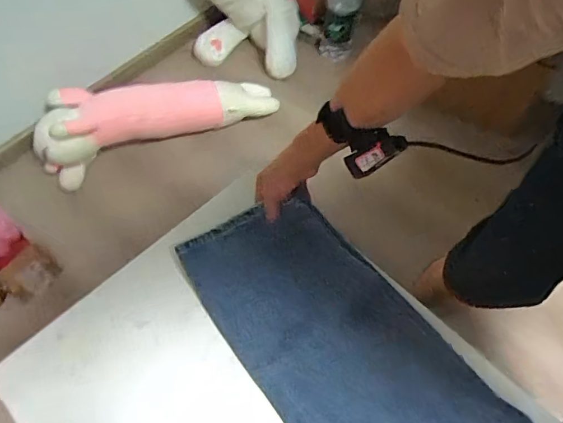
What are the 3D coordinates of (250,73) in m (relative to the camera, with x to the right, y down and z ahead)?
(-0.118, -0.518, 1.649)

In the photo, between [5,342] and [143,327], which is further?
[5,342]

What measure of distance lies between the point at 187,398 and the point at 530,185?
53.9 cm

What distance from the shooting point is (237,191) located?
703 millimetres

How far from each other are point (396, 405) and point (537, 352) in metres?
0.569

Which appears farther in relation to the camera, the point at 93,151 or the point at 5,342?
the point at 93,151

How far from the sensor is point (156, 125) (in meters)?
1.260

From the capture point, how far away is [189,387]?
57.9 centimetres

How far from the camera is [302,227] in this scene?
0.640 metres

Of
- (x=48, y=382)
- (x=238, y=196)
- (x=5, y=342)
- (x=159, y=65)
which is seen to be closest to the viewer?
(x=48, y=382)

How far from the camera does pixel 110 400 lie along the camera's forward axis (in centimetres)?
53.7

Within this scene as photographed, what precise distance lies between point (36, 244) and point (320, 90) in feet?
3.439

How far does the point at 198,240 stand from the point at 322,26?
1.215 metres

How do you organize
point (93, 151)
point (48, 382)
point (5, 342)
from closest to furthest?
point (48, 382) < point (5, 342) < point (93, 151)

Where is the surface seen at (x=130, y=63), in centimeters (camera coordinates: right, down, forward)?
(-49.3, -48.1, 141.2)

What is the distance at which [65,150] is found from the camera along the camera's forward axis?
3.638ft

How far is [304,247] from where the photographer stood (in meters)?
0.628

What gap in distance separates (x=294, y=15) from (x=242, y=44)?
0.688 ft

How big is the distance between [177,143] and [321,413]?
0.961 meters

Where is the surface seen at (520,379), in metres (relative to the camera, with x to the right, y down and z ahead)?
(0.492, 0.348, 0.903)

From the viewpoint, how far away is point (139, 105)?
1215mm

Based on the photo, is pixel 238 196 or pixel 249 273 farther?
pixel 238 196

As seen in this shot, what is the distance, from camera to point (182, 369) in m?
0.579
